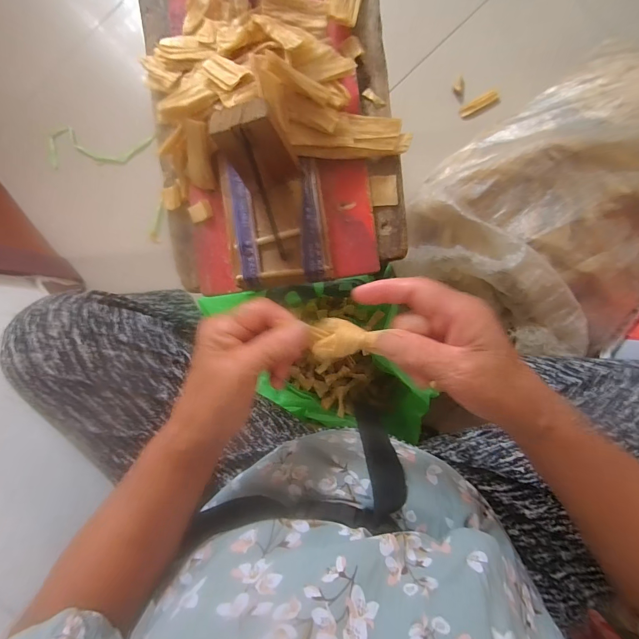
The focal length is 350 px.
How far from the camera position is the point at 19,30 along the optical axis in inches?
33.74

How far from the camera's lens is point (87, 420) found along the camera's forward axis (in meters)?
0.333

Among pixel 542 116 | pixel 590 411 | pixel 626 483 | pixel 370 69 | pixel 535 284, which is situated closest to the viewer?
pixel 626 483

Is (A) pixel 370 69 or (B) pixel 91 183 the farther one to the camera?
(B) pixel 91 183

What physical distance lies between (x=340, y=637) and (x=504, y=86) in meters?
0.915

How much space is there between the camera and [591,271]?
512 mm

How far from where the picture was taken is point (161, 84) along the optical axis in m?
0.325

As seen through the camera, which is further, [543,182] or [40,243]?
[40,243]

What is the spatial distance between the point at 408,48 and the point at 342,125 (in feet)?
2.046

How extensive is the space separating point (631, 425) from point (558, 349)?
0.209 m

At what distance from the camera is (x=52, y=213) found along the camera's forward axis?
859mm

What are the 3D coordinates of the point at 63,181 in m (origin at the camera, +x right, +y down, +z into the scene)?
(-0.625, -0.336, 0.848)

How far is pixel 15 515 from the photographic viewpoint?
414mm

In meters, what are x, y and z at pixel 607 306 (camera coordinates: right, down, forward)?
(0.453, -0.021, 0.548)

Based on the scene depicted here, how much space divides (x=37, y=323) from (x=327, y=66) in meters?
0.346

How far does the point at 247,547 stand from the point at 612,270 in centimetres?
60.1

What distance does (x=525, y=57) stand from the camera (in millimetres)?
720

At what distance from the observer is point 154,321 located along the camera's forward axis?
0.407 m

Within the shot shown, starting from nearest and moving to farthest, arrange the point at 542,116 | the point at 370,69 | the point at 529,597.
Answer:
the point at 529,597
the point at 370,69
the point at 542,116

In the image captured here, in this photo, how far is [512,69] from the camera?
716 mm

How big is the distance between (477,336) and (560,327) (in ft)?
1.300

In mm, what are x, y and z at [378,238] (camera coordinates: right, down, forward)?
(55, -74, 321)

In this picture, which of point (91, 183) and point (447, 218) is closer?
point (447, 218)
